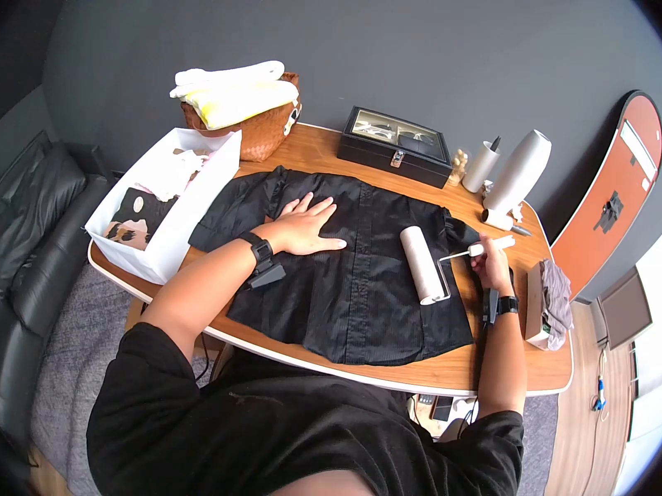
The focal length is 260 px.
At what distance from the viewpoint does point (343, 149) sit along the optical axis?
0.677 metres

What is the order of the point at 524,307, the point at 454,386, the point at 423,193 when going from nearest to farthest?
the point at 454,386, the point at 524,307, the point at 423,193

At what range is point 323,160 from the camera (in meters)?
0.666

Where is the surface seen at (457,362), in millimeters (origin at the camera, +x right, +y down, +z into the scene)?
(235, 213, 395)

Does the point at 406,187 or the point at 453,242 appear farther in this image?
the point at 406,187

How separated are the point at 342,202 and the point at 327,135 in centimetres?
31.0

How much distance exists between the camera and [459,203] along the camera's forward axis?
2.146 feet

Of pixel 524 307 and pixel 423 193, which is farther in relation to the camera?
pixel 423 193

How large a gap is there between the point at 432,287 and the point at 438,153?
467 mm

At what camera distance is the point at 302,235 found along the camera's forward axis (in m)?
0.466

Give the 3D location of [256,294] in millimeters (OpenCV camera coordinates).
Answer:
(-130, 81, 427)

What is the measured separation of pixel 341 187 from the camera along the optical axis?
600 millimetres

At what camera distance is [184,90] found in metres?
0.411

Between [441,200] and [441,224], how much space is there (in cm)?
10.9

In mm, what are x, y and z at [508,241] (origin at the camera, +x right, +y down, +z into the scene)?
(392, -12, 461)

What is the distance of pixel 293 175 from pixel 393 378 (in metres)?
0.483

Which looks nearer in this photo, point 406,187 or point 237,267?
point 237,267

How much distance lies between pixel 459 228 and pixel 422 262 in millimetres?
184

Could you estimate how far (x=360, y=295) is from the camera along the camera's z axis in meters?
0.455

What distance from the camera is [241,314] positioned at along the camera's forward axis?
1.321 feet

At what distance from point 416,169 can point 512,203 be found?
1.149ft

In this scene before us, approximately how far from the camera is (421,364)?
15.29 inches

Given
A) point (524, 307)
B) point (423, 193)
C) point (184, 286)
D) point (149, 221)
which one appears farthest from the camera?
point (423, 193)
